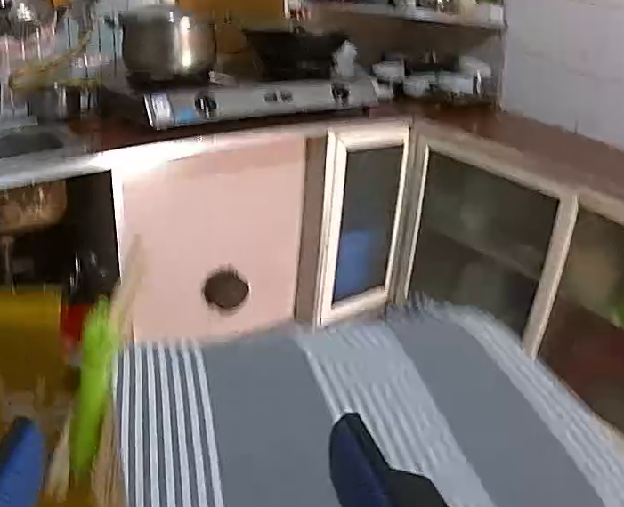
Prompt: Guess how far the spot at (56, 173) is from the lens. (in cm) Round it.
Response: 96

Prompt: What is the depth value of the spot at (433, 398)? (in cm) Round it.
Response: 43

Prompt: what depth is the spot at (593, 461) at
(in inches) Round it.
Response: 14

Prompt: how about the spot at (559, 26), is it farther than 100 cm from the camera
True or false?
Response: True.

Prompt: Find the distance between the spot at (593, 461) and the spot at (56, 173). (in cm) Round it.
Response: 97

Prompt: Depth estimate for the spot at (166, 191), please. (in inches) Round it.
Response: 47

